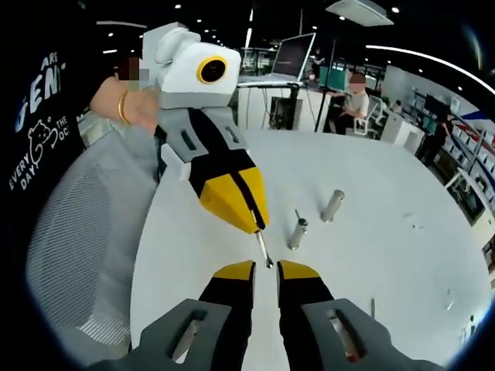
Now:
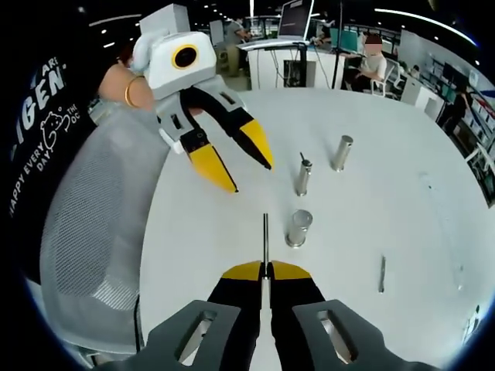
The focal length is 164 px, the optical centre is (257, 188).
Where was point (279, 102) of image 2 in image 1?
[270, 147]
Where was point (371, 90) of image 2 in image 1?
[354, 129]
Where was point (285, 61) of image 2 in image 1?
[273, 97]
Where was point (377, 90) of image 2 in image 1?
[359, 128]
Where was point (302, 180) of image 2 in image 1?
[295, 237]
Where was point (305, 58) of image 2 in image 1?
[295, 98]
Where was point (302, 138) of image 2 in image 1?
[293, 188]
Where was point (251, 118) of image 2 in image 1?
moved
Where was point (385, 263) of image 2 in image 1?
[374, 303]
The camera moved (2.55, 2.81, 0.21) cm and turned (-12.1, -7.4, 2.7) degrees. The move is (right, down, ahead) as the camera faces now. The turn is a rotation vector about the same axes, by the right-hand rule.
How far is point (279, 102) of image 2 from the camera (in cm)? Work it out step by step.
In image 1: (270, 147)
Lens distortion: too large to triangulate
Depth ≈ 42.5 cm
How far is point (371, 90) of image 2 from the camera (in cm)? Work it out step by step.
In image 1: (354, 129)
Lens distortion: too large to triangulate
Depth ≈ 149.3 cm
